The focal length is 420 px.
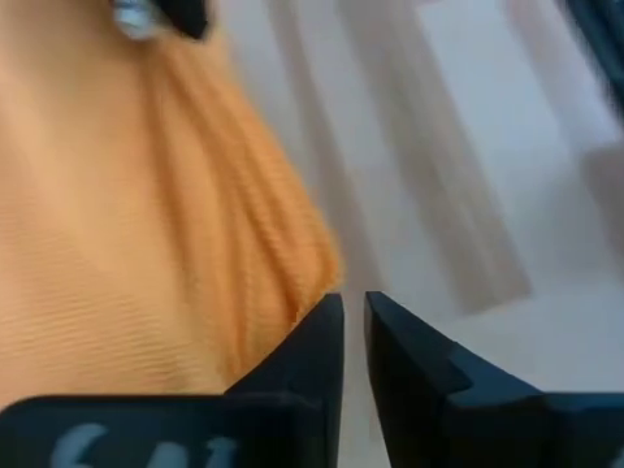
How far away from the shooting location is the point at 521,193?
0.145m

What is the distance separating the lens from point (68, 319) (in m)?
0.126

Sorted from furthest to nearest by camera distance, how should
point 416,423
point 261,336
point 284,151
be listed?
point 284,151, point 261,336, point 416,423

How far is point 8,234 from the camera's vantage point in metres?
0.132

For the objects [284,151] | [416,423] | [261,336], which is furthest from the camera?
[284,151]

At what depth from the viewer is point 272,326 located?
123mm

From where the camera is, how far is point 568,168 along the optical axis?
14.8cm

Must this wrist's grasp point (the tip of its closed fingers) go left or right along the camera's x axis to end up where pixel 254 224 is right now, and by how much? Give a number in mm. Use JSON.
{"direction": "left", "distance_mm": 28}

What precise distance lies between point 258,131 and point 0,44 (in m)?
0.097

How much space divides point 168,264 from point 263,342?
0.126 feet

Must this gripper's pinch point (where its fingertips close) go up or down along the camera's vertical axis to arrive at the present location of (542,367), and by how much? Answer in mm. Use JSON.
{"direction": "down", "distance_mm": 23}

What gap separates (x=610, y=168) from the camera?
0.149m

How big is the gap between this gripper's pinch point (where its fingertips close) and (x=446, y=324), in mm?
41

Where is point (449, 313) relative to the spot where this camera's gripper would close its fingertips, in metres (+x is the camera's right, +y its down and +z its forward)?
(0.034, 0.005, 0.024)

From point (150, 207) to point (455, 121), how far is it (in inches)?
4.34

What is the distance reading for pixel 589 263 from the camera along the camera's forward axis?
0.461ft

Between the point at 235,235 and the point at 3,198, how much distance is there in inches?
3.05

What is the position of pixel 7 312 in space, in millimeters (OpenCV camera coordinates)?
(-93, 24, 127)

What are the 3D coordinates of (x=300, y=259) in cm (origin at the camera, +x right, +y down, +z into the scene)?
(-0.3, 0.8, 12.7)

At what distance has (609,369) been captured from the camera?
136mm

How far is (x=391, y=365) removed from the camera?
0.078 m

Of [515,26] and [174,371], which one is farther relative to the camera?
[515,26]

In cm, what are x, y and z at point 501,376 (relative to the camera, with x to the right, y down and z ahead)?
(2.8, 2.1, 6.3)

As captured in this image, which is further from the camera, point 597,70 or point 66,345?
point 597,70

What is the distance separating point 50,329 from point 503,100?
6.76 inches

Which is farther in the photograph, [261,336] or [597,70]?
[597,70]

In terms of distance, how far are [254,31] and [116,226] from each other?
0.292 feet
